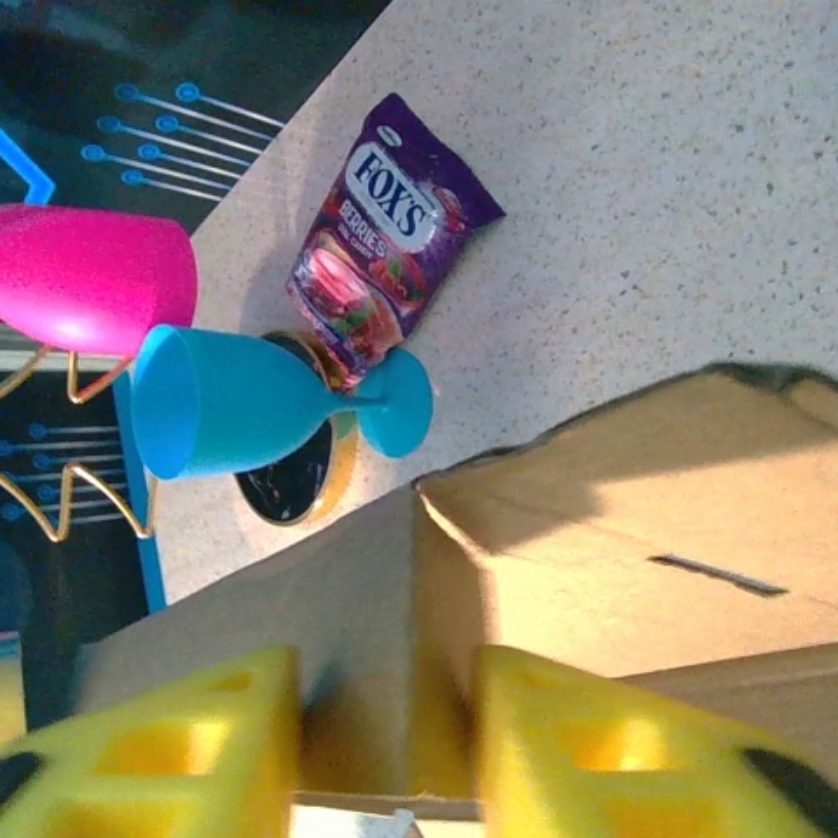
**Question:** Would the blue goblet be on the right or left hand side of a person looking over the camera's shoulder? Answer in JSON.
**Answer:** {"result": "left"}

**Question:** Moving from the blue goblet to the purple candy packet near column 402, row 208, does the horizontal pixel coordinate increase? Answer in JSON.
**Answer:** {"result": "yes"}

**Question:** Suppose the picture is drawn on a screen starting at its top row. Which shows up first, the blue goblet or the purple candy packet near column 402, row 208? Answer in JSON.
**Answer:** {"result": "the purple candy packet"}

